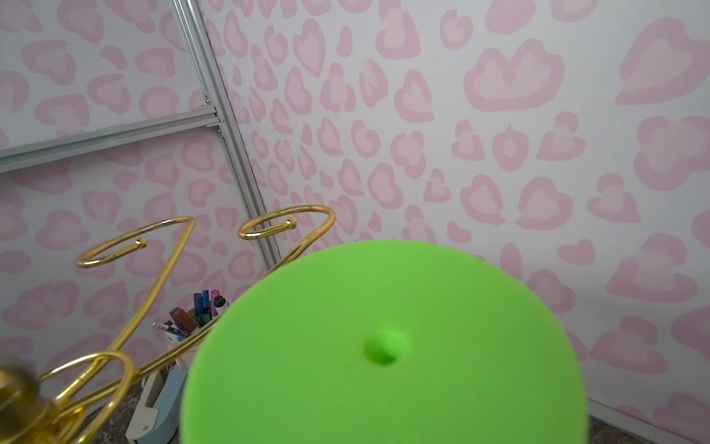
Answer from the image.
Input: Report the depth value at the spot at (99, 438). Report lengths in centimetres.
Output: 51.9cm
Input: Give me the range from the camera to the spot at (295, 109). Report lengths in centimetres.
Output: 55.9cm
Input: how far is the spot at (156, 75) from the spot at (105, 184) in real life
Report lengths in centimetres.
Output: 21.1cm
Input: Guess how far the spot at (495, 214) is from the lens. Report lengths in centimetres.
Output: 37.6cm
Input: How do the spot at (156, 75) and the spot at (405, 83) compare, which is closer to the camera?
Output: The spot at (405, 83)
